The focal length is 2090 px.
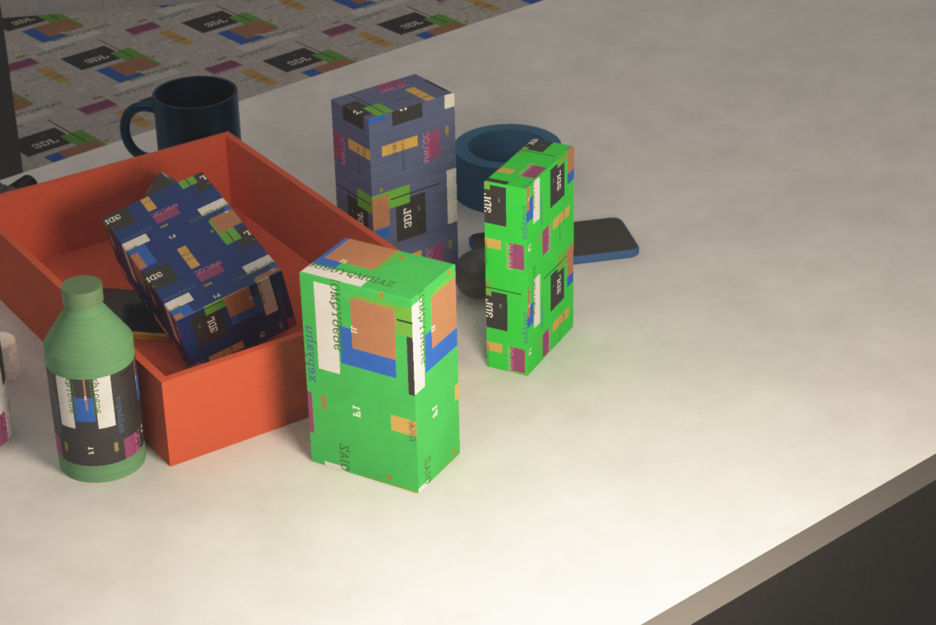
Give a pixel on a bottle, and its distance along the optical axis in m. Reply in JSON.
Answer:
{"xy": [93, 387], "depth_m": 1.539}

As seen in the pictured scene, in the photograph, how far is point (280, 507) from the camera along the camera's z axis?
5.069 ft

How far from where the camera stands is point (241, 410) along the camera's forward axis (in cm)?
161.4

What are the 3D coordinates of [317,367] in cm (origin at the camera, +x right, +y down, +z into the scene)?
(-11.2, 4.1, 155.1)

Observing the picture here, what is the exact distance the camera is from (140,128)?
13.857 feet

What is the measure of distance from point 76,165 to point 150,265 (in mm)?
398

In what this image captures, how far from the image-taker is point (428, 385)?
1.531m

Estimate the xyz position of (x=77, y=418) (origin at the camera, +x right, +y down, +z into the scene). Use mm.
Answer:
(-291, 79, 1552)

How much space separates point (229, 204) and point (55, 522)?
52.8cm

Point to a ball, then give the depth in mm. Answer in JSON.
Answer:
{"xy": [472, 274], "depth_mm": 1796}

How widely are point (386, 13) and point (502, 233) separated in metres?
3.182

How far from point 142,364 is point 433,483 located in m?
0.239

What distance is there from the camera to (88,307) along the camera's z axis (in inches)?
60.16

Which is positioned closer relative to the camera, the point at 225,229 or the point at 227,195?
the point at 225,229

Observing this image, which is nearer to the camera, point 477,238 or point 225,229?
point 225,229

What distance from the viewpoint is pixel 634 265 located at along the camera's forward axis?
6.138 ft

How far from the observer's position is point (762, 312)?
5.875 feet

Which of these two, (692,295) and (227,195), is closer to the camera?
(692,295)

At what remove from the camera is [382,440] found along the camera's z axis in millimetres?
1551
